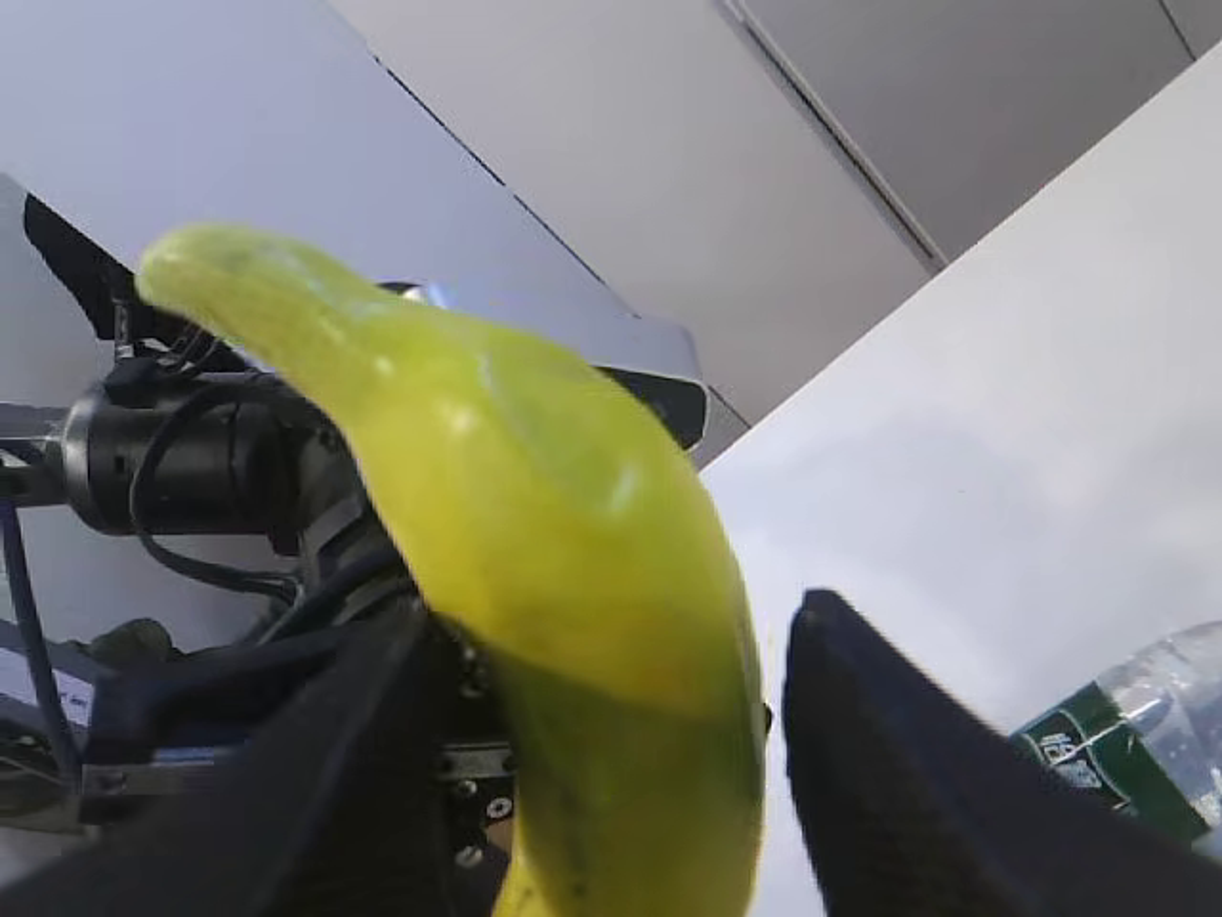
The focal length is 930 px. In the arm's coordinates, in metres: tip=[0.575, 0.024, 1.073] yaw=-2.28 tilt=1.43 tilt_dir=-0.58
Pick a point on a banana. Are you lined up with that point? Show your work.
Banana: pixel (556, 572)
Where the gripper would land if lowered straight down: (605, 619)
Gap right in the picture ≈ 0.007 m, after correcting for the viewing angle (in raw pixels, the point is left of the landing spot)
Gap up in the picture ≈ -0.008 m, after correcting for the viewing angle (in raw pixels, the point is above the landing spot)
Picture right, in the arm's axes = (cos(yaw), sin(yaw)) = (cos(-2.28), sin(-2.28)) = (-0.651, -0.759)
Picture up, in the arm's axes = (-sin(yaw), cos(yaw)) = (0.759, -0.651)
Move = gap right × picture right + gap up × picture up = 0.007 × (-0.651, -0.759) + (-0.008) × (0.759, -0.651) = (-0.011, 0.000) m
Goal = tip + move = (0.575, 0.024) + (-0.011, 0.000) = (0.564, 0.024) m
Distance to move = √((-0.011)² + 0.000²) = 0.011 m
Lined up (within 0.02 m)? 0.011 < 0.02, so yes
